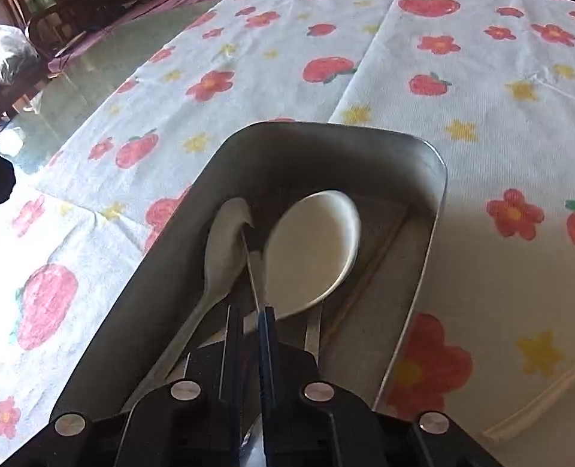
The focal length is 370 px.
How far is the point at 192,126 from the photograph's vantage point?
32.4 cm

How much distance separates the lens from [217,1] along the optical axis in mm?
582

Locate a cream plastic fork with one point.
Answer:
(566, 381)

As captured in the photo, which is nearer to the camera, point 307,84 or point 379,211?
point 379,211

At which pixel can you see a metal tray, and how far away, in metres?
(429, 166), 0.165 metres

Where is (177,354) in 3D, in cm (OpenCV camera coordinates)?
(-5.7, 6.4, 18.1)

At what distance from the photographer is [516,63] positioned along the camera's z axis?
0.27 meters

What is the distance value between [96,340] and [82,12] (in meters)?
1.74

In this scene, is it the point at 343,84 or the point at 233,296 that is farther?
the point at 343,84

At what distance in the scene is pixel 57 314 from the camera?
230 millimetres

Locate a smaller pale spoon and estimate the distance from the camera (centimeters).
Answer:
(228, 237), 19.9 centimeters

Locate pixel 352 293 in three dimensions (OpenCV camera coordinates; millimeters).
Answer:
(34, 31, 187)

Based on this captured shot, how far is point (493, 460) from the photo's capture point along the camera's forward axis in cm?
5.6

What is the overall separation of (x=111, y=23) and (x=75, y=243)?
1.41 meters

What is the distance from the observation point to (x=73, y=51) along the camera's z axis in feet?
3.68

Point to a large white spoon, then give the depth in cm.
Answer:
(315, 237), 18.2 cm

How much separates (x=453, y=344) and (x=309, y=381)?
0.334 feet

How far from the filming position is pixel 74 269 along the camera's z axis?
254 millimetres

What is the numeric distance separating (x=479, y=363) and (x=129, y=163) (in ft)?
1.05

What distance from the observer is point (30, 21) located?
3.500 feet
